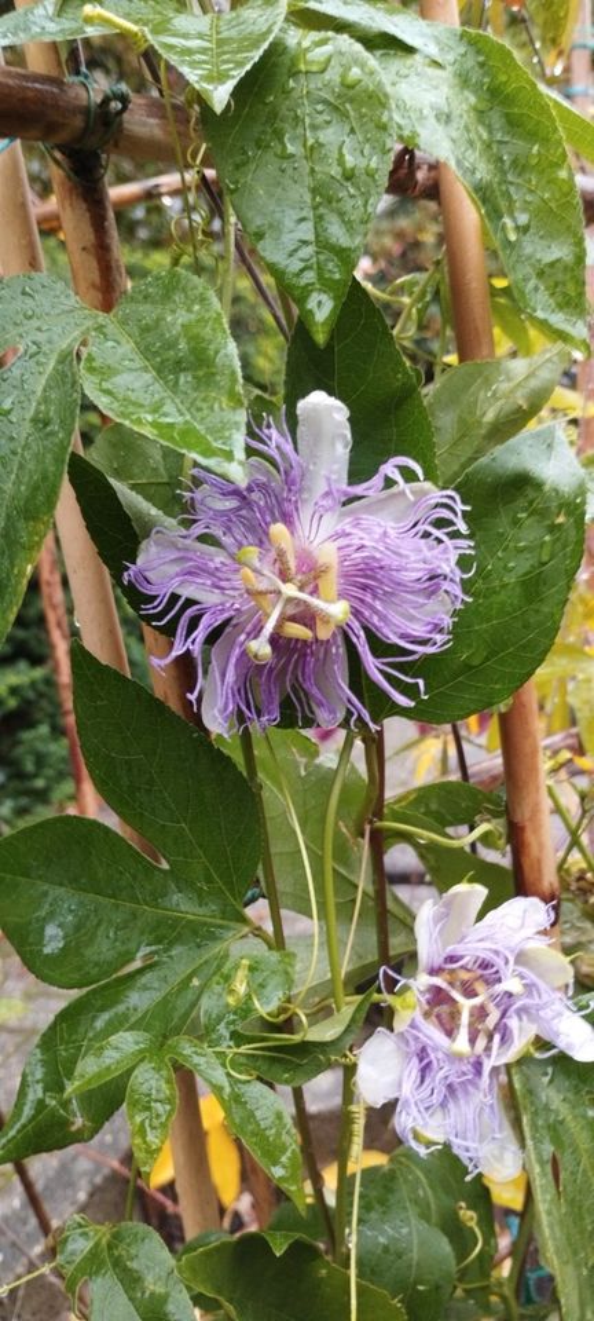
Teleop here, how wide is the second passion flower at (x=305, y=575) so I can set the jaws in cm?
7.1cm
If you measured the white petal at (x=322, y=449) with a tape, what would you get along its longest side in cm?
3.0cm
What's the distance to the green leaf at (x=305, y=164) from the camera position in cm?
28.8cm
In the actual world, the green leaf at (x=305, y=164) is how far from the second passion flower at (x=305, y=575) in cm?
8.6cm
